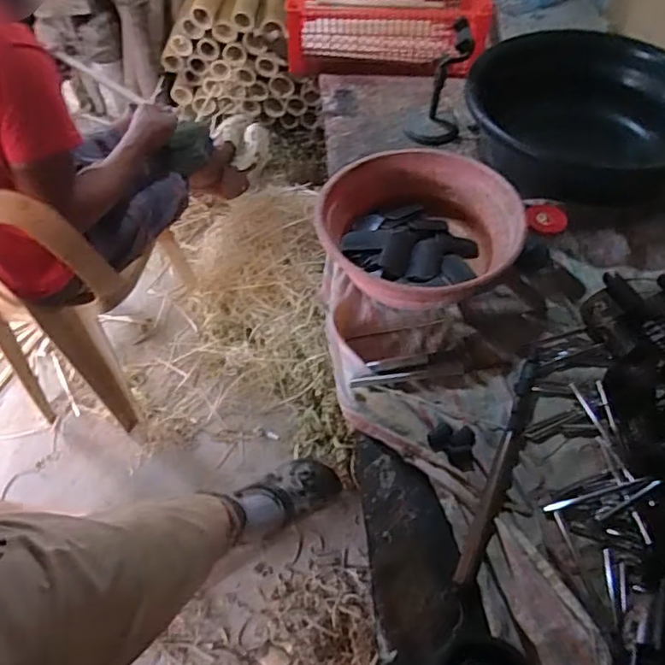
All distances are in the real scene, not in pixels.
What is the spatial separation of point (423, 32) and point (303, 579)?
3.891 feet

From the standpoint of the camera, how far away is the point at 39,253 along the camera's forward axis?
103.2cm

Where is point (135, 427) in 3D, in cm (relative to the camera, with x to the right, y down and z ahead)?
(-47.3, 22.9, 141.9)

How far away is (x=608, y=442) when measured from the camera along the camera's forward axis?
0.77m

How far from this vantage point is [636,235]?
1023 millimetres

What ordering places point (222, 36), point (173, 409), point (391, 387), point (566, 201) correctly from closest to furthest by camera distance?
point (391, 387), point (566, 201), point (173, 409), point (222, 36)

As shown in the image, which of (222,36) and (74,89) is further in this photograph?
(74,89)

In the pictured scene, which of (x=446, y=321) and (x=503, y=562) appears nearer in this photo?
(x=503, y=562)

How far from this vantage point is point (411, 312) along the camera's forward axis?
0.93 m

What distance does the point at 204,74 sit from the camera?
1.83 meters

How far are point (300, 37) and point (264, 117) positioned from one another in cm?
63.8

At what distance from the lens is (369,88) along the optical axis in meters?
1.30

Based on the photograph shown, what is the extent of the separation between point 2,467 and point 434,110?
4.205ft

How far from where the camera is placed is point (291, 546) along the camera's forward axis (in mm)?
1234

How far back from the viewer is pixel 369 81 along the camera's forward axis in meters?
1.30

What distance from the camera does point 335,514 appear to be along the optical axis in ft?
4.12

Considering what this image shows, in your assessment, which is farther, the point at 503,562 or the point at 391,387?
the point at 391,387

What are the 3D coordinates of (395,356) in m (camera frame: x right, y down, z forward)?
(0.094, 0.035, 0.889)

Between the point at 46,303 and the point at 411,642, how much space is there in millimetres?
901

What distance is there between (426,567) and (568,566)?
169 millimetres

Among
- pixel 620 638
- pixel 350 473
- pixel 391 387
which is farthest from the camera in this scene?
pixel 350 473

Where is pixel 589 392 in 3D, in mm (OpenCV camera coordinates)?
(359, 84, 827)

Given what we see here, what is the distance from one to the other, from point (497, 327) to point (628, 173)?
13.01 inches
